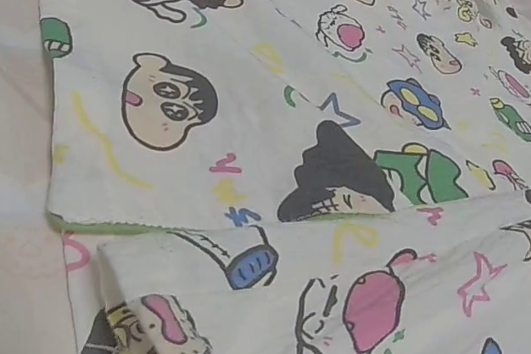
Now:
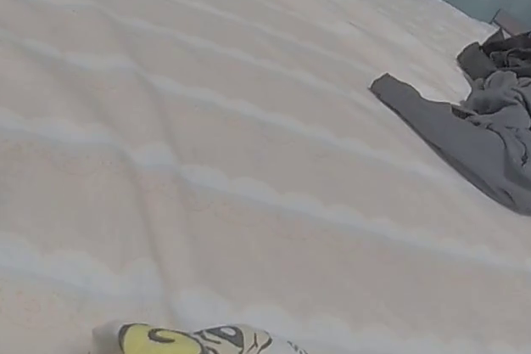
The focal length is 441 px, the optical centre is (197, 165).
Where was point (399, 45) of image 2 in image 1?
out of view
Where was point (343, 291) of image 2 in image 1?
out of view
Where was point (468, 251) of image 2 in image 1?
out of view
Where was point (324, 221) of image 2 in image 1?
out of view
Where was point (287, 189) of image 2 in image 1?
out of view
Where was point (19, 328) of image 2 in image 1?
out of view
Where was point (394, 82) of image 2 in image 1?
out of view
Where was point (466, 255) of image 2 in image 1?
out of view
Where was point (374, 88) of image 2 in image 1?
out of view
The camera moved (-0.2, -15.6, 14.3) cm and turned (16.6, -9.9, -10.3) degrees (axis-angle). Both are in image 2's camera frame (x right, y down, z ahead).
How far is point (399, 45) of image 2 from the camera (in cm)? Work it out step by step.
In image 1: out of view, so can't triangulate
Estimated depth ≈ 51.1 cm
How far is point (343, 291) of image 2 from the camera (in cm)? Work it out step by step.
In image 1: out of view, so can't triangulate
Estimated depth ≈ 19.8 cm
